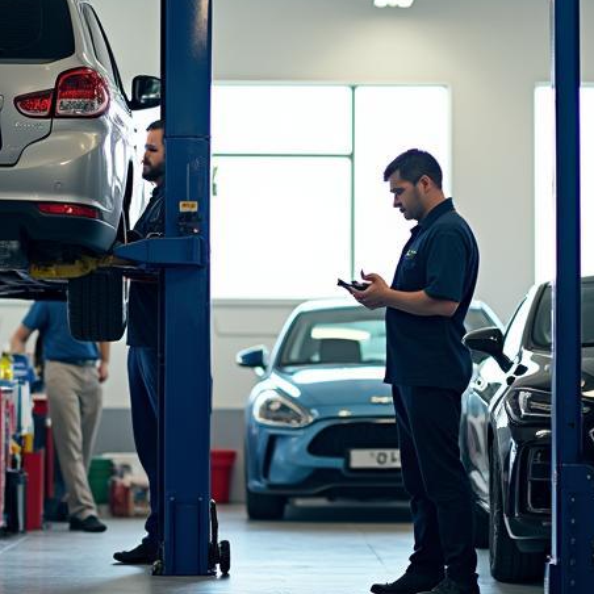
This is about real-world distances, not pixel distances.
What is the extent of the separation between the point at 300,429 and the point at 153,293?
3.69 metres

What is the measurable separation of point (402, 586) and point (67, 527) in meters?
6.32

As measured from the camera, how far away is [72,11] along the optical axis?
869 cm

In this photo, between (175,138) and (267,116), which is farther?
(267,116)

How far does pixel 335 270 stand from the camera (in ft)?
69.1

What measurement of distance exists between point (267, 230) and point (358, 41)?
2196mm

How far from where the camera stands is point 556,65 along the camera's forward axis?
8.31 m

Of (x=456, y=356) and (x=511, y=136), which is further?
(x=511, y=136)

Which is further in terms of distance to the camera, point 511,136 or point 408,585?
point 511,136

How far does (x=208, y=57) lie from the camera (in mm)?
10193

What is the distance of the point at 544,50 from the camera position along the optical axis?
21284 mm

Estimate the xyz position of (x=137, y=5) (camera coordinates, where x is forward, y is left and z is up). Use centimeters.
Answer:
(2100, 166, 302)

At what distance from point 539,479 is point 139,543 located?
3.66 m

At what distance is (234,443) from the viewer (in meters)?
20.7

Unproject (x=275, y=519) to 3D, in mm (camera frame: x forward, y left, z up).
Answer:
(15349, 164, -1687)

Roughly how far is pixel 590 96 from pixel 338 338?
21.0 feet

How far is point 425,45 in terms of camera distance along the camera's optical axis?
69.2ft

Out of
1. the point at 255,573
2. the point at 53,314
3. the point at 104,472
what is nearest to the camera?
the point at 255,573

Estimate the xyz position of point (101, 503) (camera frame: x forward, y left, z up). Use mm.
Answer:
(18542, 1787, -1895)

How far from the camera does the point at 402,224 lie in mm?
21154

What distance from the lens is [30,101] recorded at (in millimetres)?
8436

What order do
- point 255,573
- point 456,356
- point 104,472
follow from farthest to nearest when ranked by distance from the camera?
point 104,472, point 255,573, point 456,356

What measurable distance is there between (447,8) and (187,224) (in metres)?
11.6
